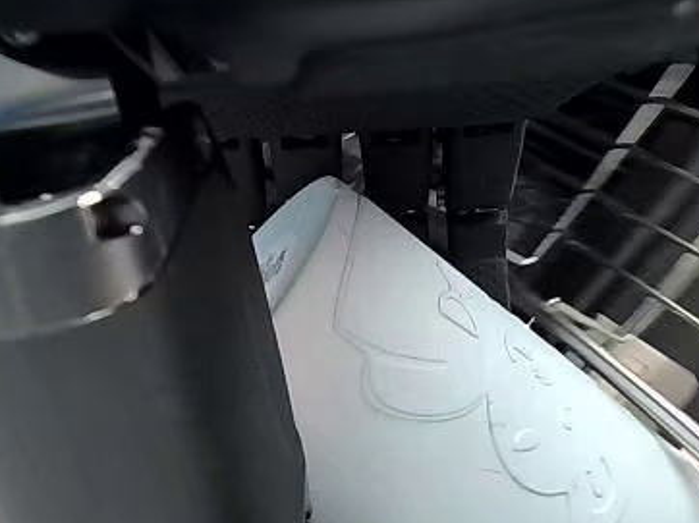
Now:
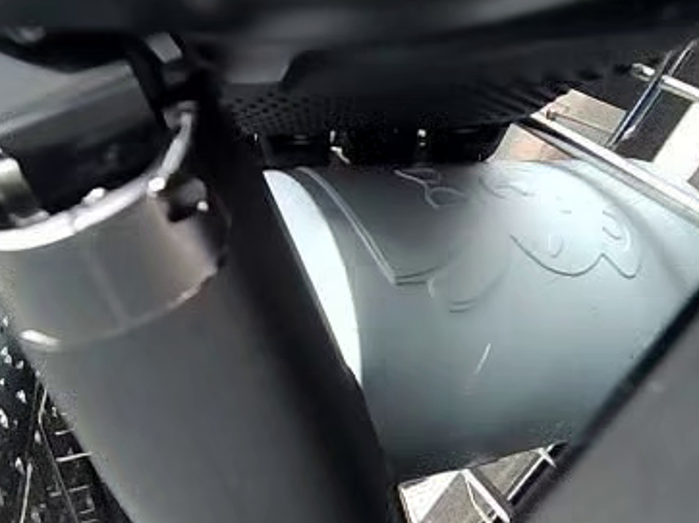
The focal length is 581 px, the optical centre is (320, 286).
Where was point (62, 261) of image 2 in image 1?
moved
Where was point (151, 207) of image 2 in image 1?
moved
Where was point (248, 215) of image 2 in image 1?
on the gripper
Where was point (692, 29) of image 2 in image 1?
on the gripper
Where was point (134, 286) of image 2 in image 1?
moved
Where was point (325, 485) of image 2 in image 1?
on the gripper
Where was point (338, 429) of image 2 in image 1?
on the gripper
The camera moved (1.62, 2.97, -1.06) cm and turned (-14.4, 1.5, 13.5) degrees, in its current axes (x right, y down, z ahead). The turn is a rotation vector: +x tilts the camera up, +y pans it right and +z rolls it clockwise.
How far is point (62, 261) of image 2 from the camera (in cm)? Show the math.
Match in image 1: it moved, so can't triangulate
Depth by eye ≈ 5.7 cm
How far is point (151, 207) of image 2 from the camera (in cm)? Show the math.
Match in image 1: it moved, so can't triangulate
Depth by eye ≈ 5.6 cm
